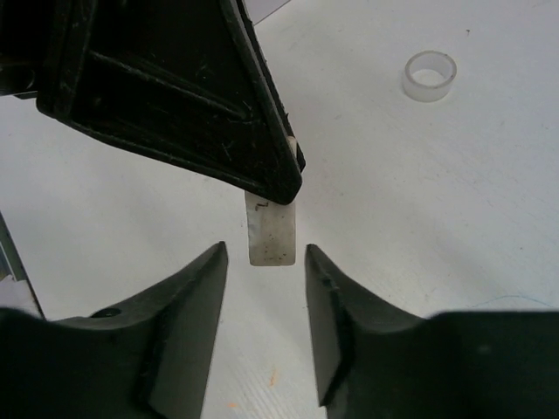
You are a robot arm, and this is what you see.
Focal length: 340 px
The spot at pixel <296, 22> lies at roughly 424 millimeters from the camera.
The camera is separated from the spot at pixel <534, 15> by 367 millimeters.
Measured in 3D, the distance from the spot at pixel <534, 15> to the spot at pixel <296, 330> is 416 millimeters.
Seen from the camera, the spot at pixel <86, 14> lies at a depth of 88 millimeters.
